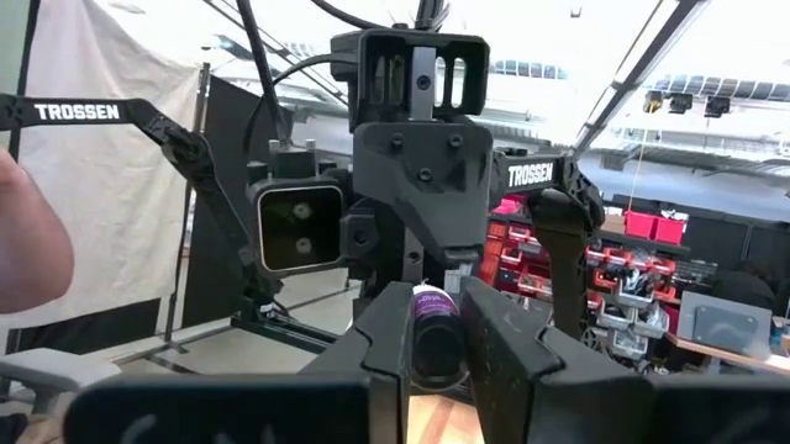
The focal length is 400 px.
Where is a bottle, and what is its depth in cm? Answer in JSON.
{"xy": [440, 370], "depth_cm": 9.4}
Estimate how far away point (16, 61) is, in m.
1.54
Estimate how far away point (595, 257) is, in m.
2.05
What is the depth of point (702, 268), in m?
3.25
